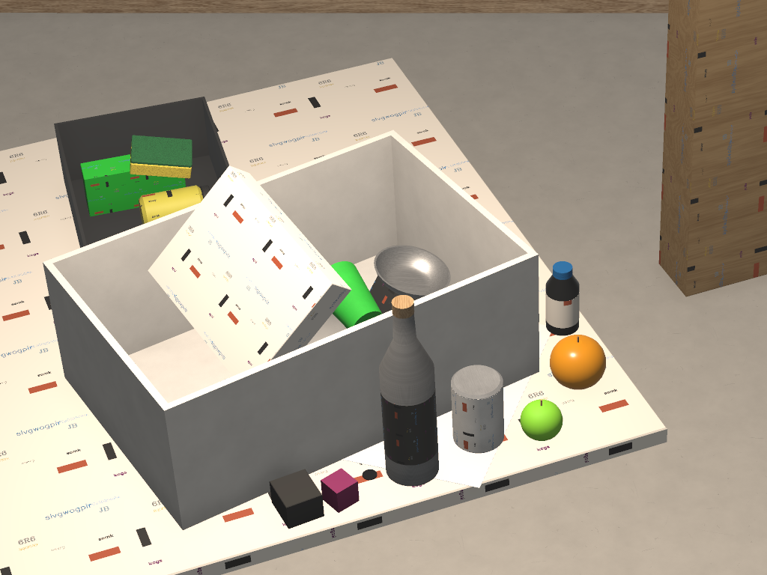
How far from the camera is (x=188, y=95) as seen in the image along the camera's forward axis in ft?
16.75

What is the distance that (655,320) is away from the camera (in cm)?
430.2

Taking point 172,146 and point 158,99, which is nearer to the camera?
point 172,146

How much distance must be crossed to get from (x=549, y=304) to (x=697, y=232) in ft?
4.03

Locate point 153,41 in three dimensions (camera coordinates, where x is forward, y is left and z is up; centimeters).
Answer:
(532.4, 59.8, 64.1)

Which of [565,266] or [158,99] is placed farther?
[158,99]

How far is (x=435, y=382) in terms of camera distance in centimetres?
295.5

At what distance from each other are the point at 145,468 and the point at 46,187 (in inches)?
31.65

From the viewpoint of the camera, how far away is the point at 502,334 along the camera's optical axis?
2978 mm

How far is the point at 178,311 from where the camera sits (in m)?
3.15

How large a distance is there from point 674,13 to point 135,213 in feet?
4.04

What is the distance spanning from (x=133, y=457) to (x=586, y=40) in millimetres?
2602

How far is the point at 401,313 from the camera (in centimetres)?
272.1

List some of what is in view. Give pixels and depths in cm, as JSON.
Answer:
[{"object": "box", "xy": [296, 499], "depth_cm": 281.3}, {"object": "bottle", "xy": [562, 300], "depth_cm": 308.8}]

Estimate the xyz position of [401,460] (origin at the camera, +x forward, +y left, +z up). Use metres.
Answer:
(2.855, -0.025, -0.242)

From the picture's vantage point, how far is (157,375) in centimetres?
310.0

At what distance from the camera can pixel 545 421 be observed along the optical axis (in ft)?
9.54

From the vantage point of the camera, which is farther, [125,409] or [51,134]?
[51,134]
